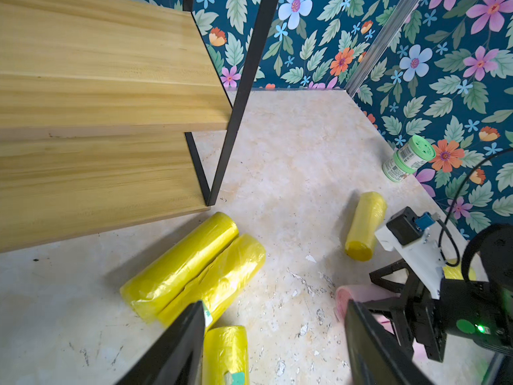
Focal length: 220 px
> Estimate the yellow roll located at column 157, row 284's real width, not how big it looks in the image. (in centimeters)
Probably around 4.4 cm.
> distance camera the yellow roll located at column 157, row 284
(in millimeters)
Approximately 243 mm.
